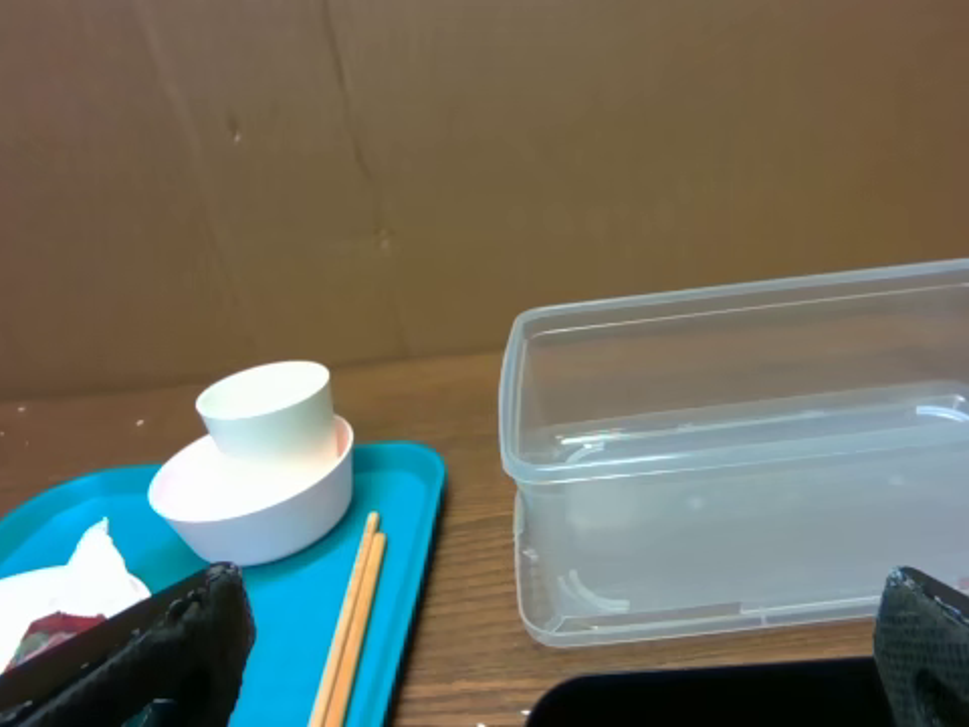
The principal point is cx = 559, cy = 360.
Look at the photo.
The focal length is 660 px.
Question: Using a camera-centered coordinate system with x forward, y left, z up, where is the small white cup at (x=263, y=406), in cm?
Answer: (40.1, 18.2, -2.9)

